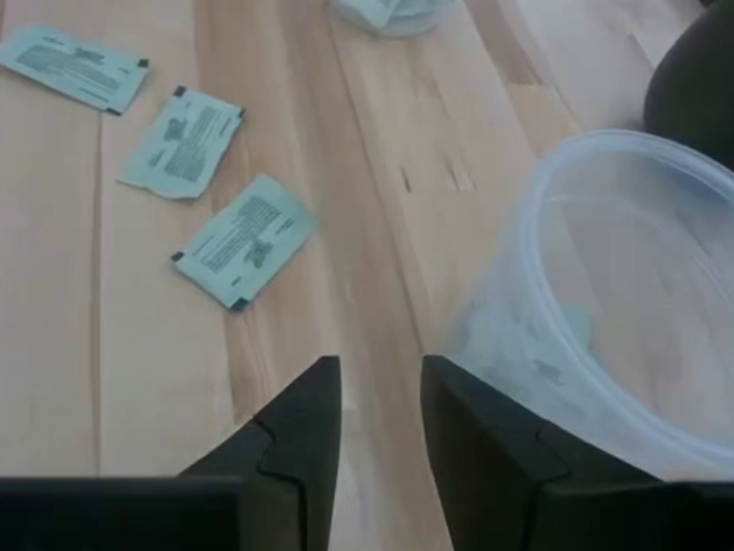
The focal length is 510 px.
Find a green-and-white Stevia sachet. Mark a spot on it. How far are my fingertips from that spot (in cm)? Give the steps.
Where the fingertips would meet: pixel (383, 376), depth ≈ 10.9 cm
Green-and-white Stevia sachet: pixel (95, 73), depth ≈ 23.6 cm
Forward = object depth − fingertip depth = 23.6 − 10.9 = 12.7 cm
Right of the fingertips ≈ -12.1 cm
Down from the fingertips ≈ -11.8 cm
Total distance = √(forward² + right² + down²) = √(12.7² + (-12.1)² + (-11.8)²) = 21.1 cm
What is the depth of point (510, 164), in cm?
27.3
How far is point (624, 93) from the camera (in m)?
0.329
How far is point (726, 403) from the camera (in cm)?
23.3
